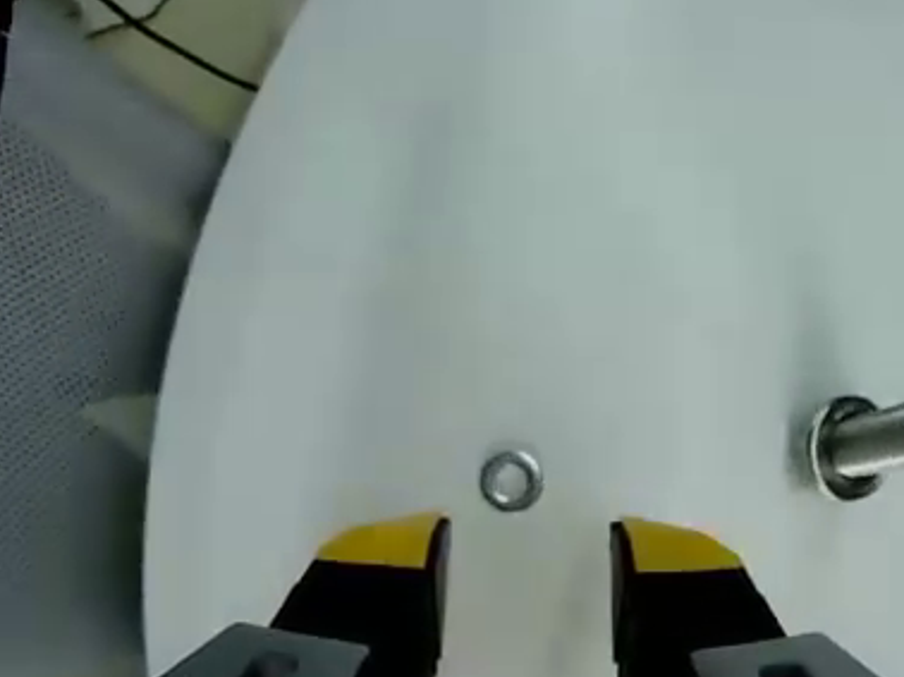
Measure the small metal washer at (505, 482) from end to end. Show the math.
True span ≈ 1.8 cm
Opposite edges: (481, 482), (541, 482)
Span in pixels = 541 − 481 = 60 px
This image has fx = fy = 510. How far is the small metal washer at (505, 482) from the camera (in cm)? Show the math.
Distance from the camera = focal length × true span ÷ span in pixels = 510 × 1.8 ÷ 60 = 15.3 cm
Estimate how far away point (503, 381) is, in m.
0.158
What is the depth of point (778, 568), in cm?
13.2
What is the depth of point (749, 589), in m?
0.070
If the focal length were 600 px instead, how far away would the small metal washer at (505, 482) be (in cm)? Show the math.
Distance from the camera = focal length × true span ÷ span in pixels = 600 × 1.8 ÷ 60 = 18.0 cm
